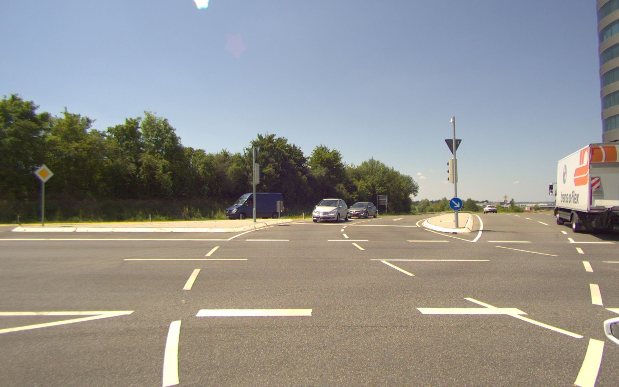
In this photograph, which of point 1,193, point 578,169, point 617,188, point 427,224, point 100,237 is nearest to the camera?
point 100,237

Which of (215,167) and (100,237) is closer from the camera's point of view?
(100,237)

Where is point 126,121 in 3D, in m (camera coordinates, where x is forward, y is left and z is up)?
(30.97, 18.09, 7.01)

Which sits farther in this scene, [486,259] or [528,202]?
[528,202]

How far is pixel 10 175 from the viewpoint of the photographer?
25.3m

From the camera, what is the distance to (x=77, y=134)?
2778 centimetres

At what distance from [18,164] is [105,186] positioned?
664 centimetres

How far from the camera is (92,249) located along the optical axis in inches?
343

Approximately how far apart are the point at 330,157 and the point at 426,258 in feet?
140

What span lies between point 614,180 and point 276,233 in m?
12.7

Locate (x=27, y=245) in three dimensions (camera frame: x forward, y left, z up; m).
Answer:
(9.17, 8.22, -1.37)

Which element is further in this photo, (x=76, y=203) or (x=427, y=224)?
(x=76, y=203)

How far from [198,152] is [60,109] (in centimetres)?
1439

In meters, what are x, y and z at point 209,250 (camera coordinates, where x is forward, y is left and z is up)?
(8.73, 2.83, -1.43)

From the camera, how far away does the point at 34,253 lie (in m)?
8.08

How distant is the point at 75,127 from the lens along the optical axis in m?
28.4

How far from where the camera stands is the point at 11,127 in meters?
24.8

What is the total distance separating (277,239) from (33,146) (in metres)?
30.7

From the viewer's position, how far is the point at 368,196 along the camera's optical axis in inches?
2666

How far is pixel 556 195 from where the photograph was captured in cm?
1931

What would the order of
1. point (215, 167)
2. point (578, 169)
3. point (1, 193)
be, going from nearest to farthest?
point (578, 169), point (1, 193), point (215, 167)

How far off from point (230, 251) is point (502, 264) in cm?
682

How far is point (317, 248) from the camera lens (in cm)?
936
